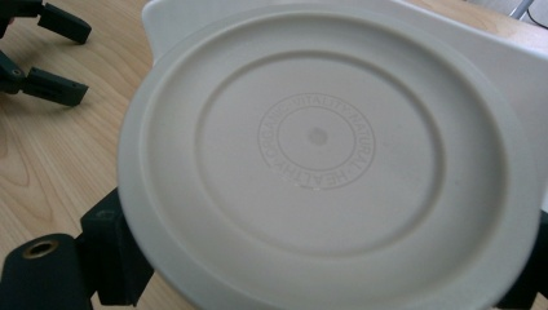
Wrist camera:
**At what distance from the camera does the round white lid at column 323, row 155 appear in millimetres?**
It's 78 millimeters away.

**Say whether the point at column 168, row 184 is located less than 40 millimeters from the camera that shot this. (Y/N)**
N

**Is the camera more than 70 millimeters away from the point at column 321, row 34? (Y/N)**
Y

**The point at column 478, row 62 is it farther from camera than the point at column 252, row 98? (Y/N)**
Y

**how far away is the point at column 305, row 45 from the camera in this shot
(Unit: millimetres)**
Its depth is about 93 millimeters.

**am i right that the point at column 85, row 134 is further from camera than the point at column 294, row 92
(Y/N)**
Y

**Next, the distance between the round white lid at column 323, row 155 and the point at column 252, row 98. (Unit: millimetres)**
About 28 millimeters apart.

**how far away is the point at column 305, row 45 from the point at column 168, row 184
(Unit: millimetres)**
Roughly 61 millimeters.

